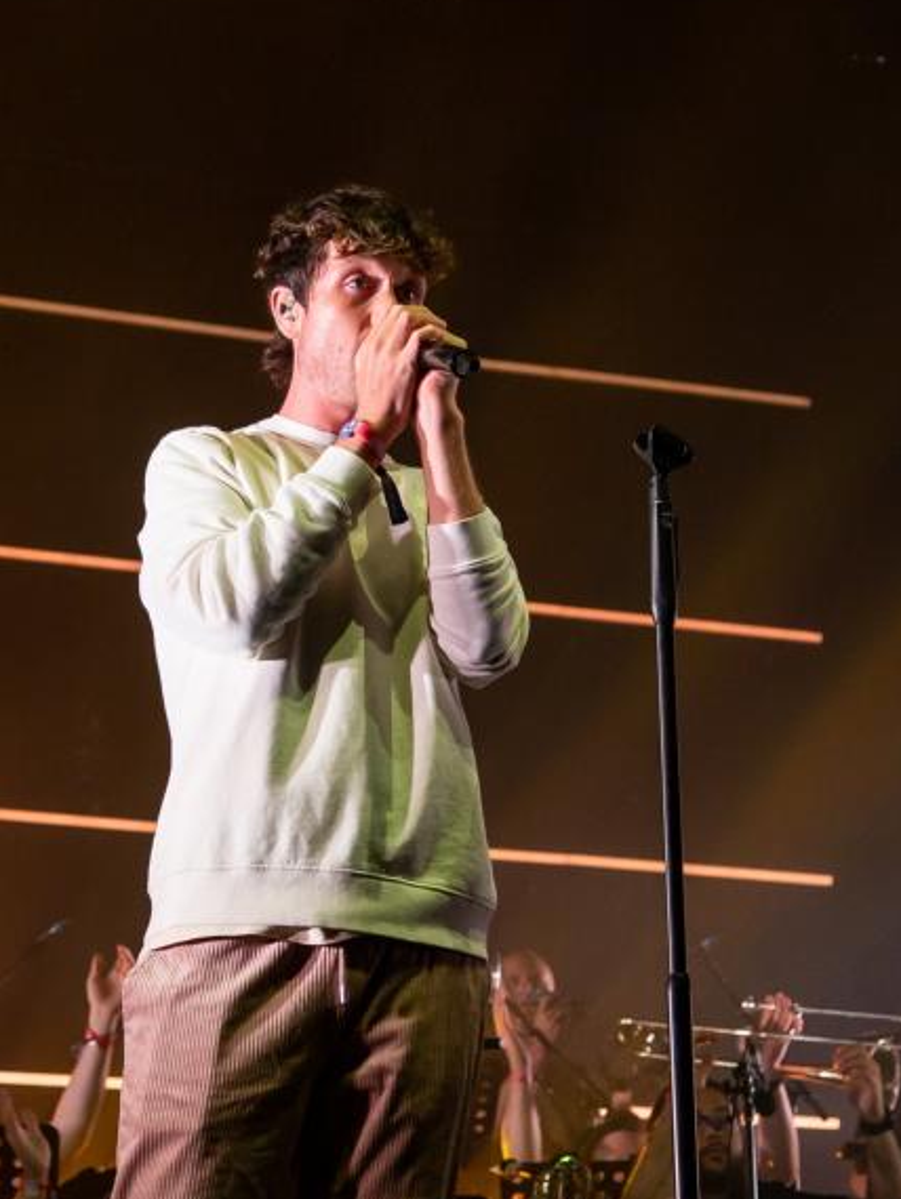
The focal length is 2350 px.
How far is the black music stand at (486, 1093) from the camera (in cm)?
612.1
